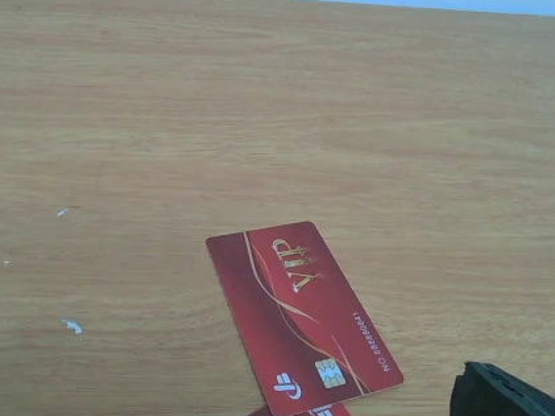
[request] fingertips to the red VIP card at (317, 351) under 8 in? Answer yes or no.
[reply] Yes
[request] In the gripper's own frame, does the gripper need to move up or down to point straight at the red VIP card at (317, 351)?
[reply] Down
